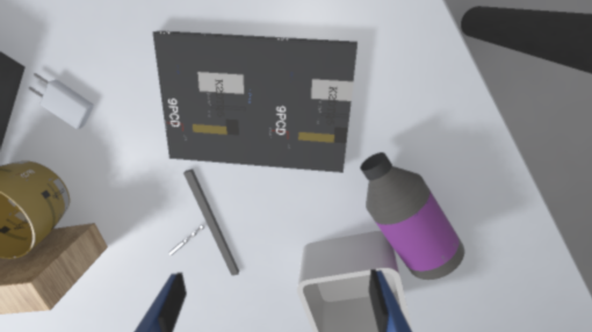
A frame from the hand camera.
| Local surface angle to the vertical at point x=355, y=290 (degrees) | 90 |
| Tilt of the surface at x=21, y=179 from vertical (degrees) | 5 |
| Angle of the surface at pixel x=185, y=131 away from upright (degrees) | 90 |
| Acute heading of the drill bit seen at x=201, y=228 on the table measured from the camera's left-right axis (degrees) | 44 |
